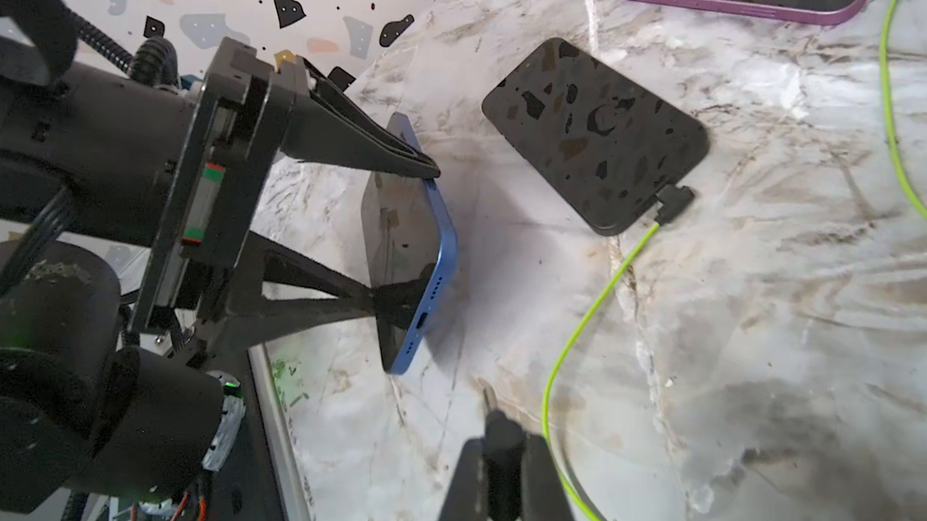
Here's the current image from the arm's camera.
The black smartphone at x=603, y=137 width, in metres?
0.070
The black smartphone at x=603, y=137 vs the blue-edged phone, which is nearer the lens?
blue-edged phone
